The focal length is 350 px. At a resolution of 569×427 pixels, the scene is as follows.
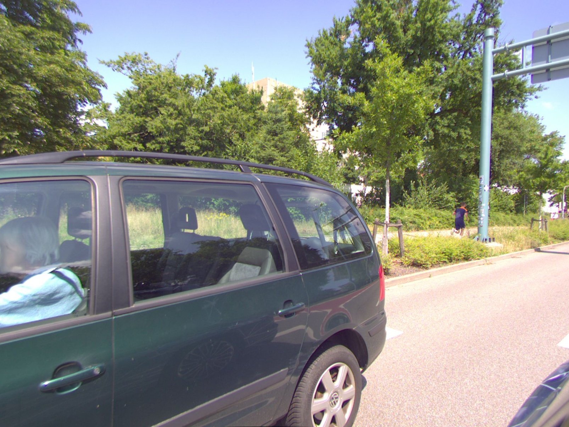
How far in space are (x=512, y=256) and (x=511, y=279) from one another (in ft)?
16.4

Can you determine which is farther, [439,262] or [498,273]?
[439,262]

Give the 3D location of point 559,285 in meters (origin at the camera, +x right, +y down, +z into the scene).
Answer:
(5.58, 1.41, 7.48)

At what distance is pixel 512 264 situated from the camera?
33.4ft

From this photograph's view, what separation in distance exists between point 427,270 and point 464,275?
884 millimetres

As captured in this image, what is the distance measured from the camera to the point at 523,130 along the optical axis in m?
33.6

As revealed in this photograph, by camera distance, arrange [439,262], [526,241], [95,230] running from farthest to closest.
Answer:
[526,241] > [439,262] > [95,230]

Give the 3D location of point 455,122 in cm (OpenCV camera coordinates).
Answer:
(1131, -582, 2396)

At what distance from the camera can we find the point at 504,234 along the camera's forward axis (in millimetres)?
14638

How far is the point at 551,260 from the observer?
37.3ft

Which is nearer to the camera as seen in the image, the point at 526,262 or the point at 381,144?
the point at 381,144

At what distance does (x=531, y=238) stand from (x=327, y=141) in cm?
1035

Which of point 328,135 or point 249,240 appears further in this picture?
point 328,135

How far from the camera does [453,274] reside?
8.56 meters

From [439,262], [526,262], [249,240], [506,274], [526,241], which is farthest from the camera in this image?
[526,241]

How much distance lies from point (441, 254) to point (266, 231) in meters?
7.22

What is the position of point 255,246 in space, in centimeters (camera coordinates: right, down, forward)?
(-31, 33, 368)

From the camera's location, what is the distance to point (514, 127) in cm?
3306

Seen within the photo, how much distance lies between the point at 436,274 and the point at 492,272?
1568 millimetres

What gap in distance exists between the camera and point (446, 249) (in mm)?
9815

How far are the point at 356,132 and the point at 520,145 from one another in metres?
32.7

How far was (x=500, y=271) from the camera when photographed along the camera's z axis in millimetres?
8912

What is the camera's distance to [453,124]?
23982mm
